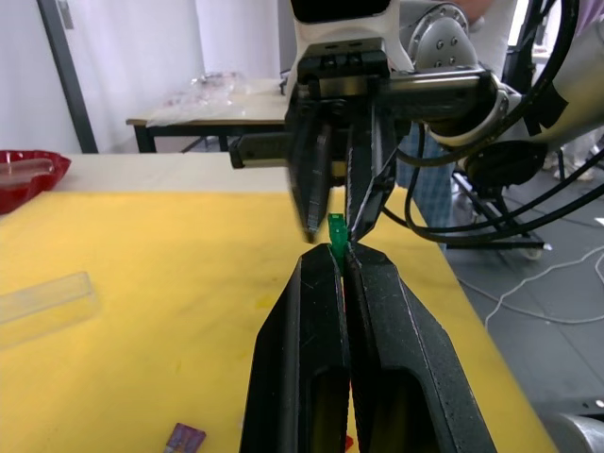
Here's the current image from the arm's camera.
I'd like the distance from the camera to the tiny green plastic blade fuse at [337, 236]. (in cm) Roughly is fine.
Close to 10 cm.
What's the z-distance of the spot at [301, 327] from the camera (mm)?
That's 65 mm.
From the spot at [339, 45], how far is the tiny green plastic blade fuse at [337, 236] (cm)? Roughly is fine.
~10 cm
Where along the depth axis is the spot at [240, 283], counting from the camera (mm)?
That's 327 mm.
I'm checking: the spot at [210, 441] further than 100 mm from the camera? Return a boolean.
True
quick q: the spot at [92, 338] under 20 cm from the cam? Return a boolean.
False
